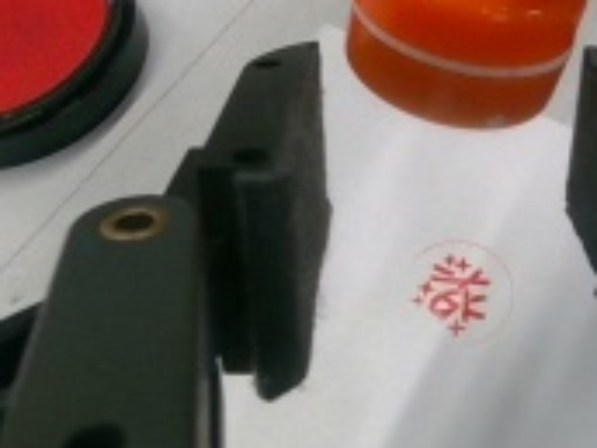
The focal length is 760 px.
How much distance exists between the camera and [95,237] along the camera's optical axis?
7.8 cm

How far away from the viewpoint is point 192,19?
0.210m

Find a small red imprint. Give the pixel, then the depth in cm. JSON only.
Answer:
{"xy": [463, 289], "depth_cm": 15.9}

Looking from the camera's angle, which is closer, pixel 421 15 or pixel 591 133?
pixel 421 15

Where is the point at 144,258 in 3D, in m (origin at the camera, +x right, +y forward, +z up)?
(-0.014, 0.075, -0.003)

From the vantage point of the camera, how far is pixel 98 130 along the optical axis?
19.7 cm

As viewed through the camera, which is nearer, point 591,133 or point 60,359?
point 60,359

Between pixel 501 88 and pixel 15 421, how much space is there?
0.055 m

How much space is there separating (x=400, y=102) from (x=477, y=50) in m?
0.011

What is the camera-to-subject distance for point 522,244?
0.161 meters

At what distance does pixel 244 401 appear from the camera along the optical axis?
15.6 cm

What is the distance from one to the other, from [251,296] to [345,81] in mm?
117

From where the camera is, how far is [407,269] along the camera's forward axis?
16.3cm

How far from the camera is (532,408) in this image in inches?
5.68

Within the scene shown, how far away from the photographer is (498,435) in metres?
0.143

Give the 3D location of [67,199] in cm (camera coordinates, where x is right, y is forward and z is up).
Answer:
(-5.4, 18.9, 0.6)

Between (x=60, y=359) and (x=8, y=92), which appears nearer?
(x=60, y=359)
